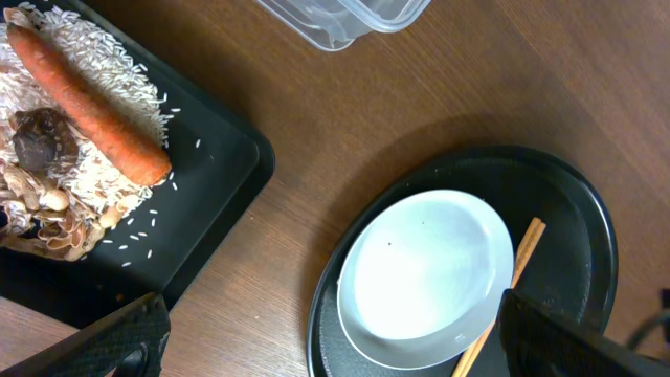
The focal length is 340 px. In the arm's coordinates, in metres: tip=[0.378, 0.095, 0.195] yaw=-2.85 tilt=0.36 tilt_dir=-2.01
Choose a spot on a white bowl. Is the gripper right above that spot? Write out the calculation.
White bowl: pixel (424, 282)
Going straight down, the gripper lands at: (275, 184)
Offset right in the picture ≈ 0.148 m
Offset up in the picture ≈ -0.106 m
Picture right, in the arm's axes = (cos(yaw), sin(yaw)) = (cos(-2.85), sin(-2.85)) = (-0.958, -0.287)
Picture up, in the arm's axes = (-sin(yaw), cos(yaw)) = (0.287, -0.958)
Move = offset right · picture right + offset up · picture up = 0.148 · (-0.958, -0.287) + (-0.106) · (0.287, -0.958) = (-0.172, 0.059) m
Target = tip + move = (0.378, 0.095) + (-0.172, 0.059) = (0.206, 0.154) m
Length of the move = √((-0.172)² + 0.059²) = 0.182 m
Lined up (within 0.02 m)? 0.182 ≥ 0.02, so no
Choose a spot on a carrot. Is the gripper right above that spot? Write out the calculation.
Carrot: pixel (138, 157)
Going straight down, the gripper lands at: (275, 184)
Offset right in the picture ≈ -0.093 m
Offset up in the picture ≈ 0.028 m
Picture right, in the arm's axes = (cos(yaw), sin(yaw)) = (cos(-2.85), sin(-2.85)) = (-0.958, -0.287)
Picture up, in the arm's axes = (-sin(yaw), cos(yaw)) = (0.287, -0.958)
Move = offset right · picture right + offset up · picture up = -0.093 · (-0.958, -0.287) + 0.028 · (0.287, -0.958) = (0.097, 0.000) m
Target = tip + move = (0.378, 0.095) + (0.097, 0.000) = (0.475, 0.095) m
Length of the move = √(0.097² + 0.000²) = 0.097 m
Lined up (within 0.02 m)? 0.097 ≥ 0.02, so no
